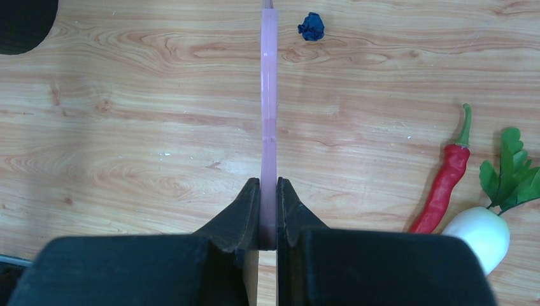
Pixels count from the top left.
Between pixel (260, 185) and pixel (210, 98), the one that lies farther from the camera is pixel (210, 98).
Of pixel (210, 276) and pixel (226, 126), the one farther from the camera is pixel (226, 126).
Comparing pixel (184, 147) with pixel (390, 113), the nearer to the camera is pixel (390, 113).
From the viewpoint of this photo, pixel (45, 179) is 0.447 m away.
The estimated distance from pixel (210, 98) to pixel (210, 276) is 0.363 m.
